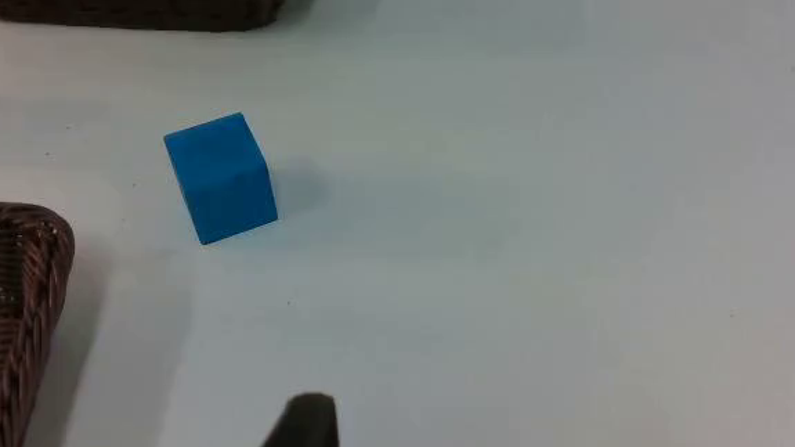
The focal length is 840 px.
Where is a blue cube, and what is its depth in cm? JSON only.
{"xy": [217, 161], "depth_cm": 48.0}
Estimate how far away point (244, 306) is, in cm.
47.4
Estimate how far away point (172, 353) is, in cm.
45.6
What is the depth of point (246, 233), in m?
0.509
